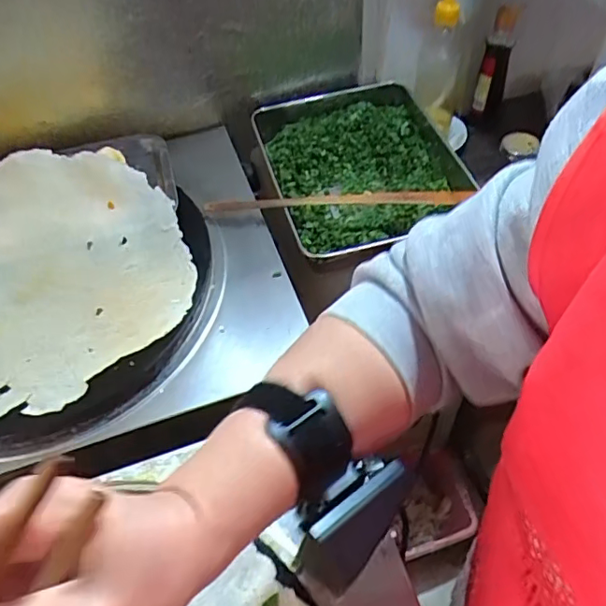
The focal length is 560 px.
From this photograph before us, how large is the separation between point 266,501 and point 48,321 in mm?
413

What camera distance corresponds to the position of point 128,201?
2.116 ft

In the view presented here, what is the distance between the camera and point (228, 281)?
626 mm

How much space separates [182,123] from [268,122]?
12.3cm

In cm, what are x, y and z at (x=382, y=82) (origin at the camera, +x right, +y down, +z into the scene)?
(11.6, -32.1, 81.3)

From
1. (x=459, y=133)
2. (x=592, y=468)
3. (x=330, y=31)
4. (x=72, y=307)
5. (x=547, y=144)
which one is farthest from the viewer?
(x=459, y=133)

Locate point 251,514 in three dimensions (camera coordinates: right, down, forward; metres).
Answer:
(-0.023, 0.095, 0.250)

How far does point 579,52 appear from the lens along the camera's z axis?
0.853 m

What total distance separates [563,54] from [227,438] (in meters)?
0.842

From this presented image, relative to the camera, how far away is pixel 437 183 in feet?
2.453

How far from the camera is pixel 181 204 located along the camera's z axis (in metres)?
0.650

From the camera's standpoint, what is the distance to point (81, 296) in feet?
1.960

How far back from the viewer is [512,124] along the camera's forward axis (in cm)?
88.5

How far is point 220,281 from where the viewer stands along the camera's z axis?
626 mm

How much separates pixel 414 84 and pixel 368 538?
67.7cm

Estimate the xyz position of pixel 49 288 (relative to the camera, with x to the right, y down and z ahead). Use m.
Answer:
(-0.272, -0.016, 0.597)

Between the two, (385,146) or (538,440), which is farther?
(385,146)

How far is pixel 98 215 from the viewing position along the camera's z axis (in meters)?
0.644

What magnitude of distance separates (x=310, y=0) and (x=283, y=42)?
0.187 ft

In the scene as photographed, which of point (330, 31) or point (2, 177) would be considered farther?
point (330, 31)

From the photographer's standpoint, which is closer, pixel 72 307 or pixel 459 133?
pixel 72 307

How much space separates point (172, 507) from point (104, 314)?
388 millimetres

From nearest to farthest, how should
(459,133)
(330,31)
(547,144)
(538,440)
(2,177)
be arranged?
1. (538,440)
2. (547,144)
3. (2,177)
4. (330,31)
5. (459,133)
